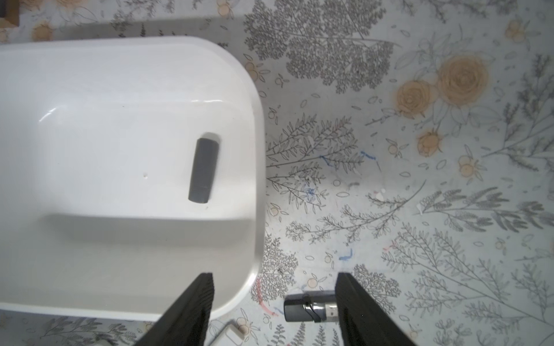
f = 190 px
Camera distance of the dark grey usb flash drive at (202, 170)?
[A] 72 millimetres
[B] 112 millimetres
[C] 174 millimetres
[C] 174 millimetres
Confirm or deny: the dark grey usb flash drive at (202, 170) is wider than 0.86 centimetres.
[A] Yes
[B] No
[A] Yes
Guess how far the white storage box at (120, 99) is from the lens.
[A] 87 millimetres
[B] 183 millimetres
[B] 183 millimetres
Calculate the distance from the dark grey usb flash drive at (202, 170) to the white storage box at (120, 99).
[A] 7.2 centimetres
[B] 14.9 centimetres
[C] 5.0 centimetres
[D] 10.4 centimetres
[D] 10.4 centimetres
